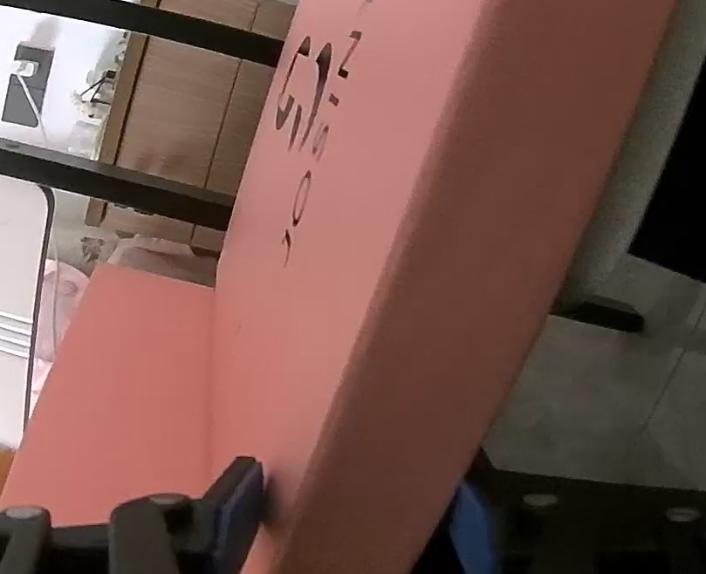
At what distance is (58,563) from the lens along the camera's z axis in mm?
83

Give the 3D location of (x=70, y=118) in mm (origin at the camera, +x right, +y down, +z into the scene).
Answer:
(-603, -367, 1278)

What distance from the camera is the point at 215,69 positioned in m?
0.912

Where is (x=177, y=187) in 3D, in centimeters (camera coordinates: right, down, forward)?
(-14.0, -8.0, 50.6)

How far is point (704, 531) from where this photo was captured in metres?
0.076

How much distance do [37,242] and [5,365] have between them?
12.7cm

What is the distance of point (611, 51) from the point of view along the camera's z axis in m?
0.078

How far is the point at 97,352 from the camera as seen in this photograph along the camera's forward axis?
12.28 inches

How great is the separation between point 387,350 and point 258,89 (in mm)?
908

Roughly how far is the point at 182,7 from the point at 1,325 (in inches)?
22.30

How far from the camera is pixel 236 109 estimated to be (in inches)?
36.84

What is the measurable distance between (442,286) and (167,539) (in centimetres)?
5.3

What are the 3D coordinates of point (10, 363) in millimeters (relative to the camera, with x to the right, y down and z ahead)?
(-312, 66, 537)

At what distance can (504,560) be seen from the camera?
8.2 cm

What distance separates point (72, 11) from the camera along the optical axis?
417 mm

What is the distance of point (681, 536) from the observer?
0.077 m
